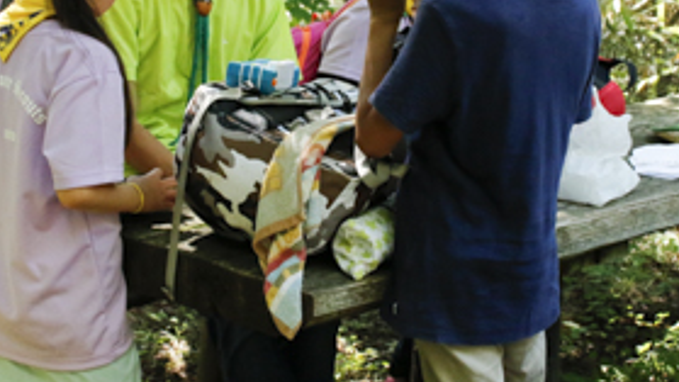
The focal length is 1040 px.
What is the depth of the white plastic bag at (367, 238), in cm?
221.1
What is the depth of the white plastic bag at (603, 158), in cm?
287.9
